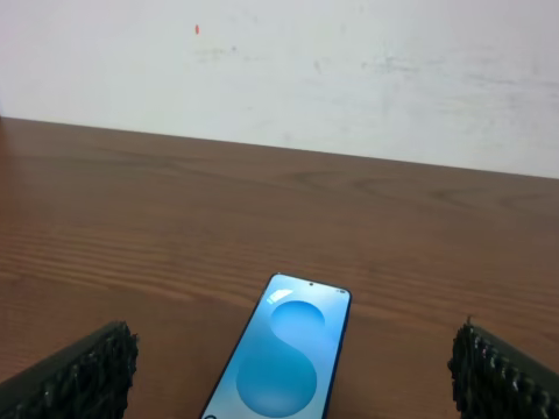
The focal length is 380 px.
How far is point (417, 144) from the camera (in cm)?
61.0
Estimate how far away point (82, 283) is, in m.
0.335
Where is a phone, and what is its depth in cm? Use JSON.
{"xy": [275, 382], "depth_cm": 25.9}
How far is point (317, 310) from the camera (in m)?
0.317
